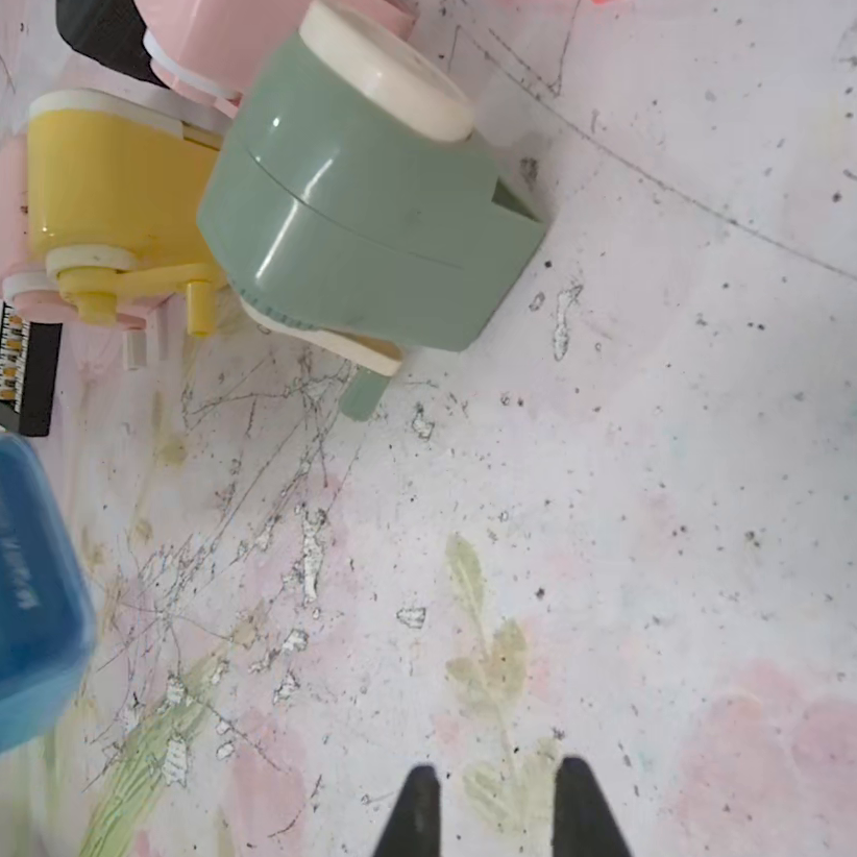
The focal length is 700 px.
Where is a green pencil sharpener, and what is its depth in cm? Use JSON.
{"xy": [374, 236], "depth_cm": 17.8}
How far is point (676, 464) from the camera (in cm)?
18.7
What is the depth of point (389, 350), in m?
0.228
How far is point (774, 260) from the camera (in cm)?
17.4
